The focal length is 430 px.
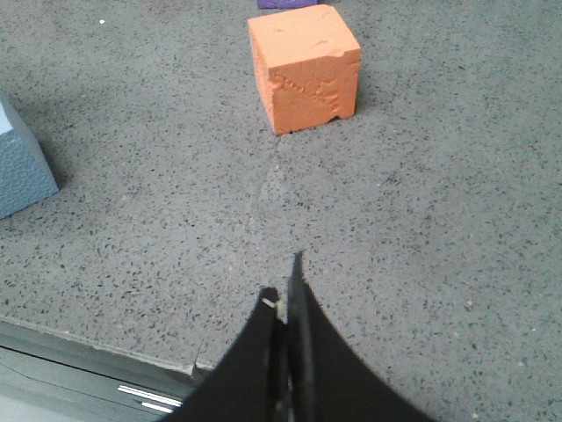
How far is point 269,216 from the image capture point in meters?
0.278

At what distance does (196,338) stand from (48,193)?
15.2 cm

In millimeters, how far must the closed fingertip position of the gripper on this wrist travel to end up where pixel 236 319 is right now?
129

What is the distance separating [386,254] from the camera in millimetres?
256

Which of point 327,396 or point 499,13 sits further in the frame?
point 499,13

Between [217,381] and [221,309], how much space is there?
0.174 metres

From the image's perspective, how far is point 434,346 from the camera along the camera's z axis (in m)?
0.222

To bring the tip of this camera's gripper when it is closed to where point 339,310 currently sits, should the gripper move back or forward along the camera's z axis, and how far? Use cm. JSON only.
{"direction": "forward", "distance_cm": 12.1}

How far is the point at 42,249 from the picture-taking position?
0.274 m

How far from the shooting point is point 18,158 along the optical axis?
10.65 inches

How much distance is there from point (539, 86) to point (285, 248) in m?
0.237

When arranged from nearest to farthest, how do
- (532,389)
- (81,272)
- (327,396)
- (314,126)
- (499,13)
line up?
1. (327,396)
2. (532,389)
3. (81,272)
4. (314,126)
5. (499,13)

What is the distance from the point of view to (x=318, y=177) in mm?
294

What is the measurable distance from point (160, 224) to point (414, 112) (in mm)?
201

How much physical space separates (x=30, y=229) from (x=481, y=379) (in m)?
0.278

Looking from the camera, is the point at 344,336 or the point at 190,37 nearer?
the point at 344,336

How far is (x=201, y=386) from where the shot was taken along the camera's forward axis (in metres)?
0.071

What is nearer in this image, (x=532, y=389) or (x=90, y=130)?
(x=532, y=389)

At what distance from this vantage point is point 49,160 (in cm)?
32.0

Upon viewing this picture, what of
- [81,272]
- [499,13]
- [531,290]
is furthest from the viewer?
[499,13]

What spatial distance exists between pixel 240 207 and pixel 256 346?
0.663ft

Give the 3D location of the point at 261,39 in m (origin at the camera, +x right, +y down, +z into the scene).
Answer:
(-0.011, -0.108, 0.290)

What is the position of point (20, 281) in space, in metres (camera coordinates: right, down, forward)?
(-0.154, 0.048, 0.262)

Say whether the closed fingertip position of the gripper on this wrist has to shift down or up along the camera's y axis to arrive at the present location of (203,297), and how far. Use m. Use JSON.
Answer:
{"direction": "down", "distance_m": 0.023}

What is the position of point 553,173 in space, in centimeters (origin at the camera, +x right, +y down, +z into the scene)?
(17.8, -1.8, 28.2)

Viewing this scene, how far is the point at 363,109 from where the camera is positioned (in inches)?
12.99

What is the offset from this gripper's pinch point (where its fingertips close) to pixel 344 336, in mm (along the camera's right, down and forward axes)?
(32, 39, 112)
